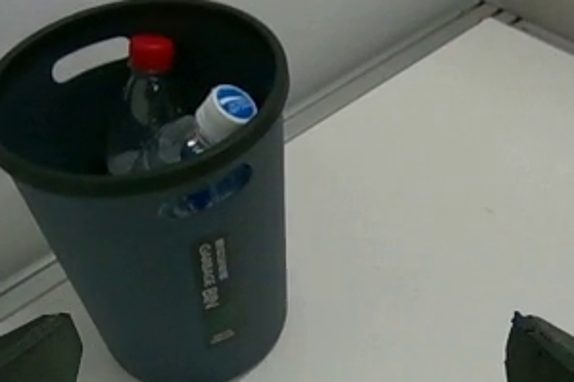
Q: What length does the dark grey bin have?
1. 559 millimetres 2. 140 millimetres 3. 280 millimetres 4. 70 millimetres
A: 3. 280 millimetres
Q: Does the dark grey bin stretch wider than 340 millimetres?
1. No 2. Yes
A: 1. No
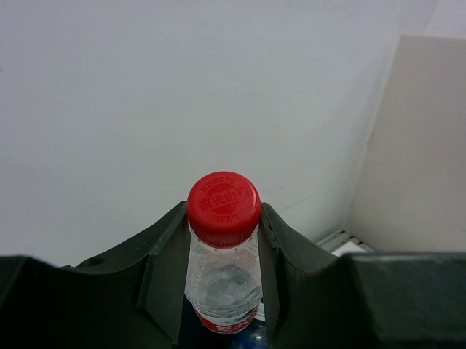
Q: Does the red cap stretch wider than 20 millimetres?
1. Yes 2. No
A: 1. Yes
